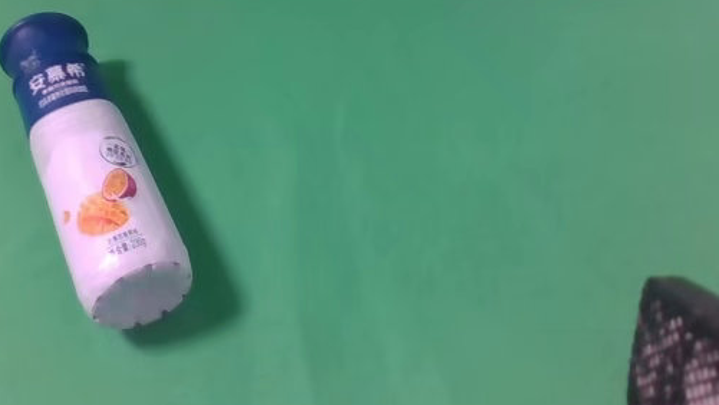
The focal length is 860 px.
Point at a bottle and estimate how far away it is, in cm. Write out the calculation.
Position in the image: (124, 249)
Opposite edges: (42, 184), (140, 152)
Span in the image = sqrt((140 - 42)**2 + (184 - 152)**2) = 103 px
Real span ~ 4.9 cm
Depth = focal length * real span / span in the image = 860 * 4.9 / 103 = 40.9 cm
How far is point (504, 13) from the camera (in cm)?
51.6
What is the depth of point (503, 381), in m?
0.370
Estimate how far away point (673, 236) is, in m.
0.408
